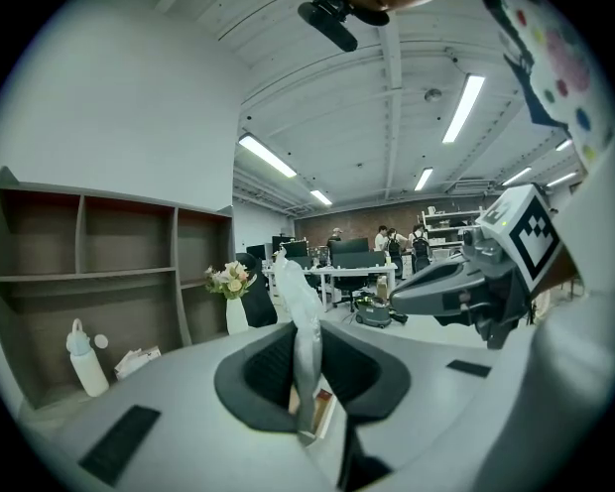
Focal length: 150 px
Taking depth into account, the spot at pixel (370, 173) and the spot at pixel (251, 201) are 3.29 m apart.
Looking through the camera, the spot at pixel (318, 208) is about 5.14 m away.
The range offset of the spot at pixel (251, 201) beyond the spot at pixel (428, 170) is 1.66 m.
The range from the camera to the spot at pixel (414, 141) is 2.04 m.
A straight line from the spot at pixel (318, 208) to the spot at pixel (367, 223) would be 1.74 m long.
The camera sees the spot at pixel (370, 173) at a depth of 3.31 m.
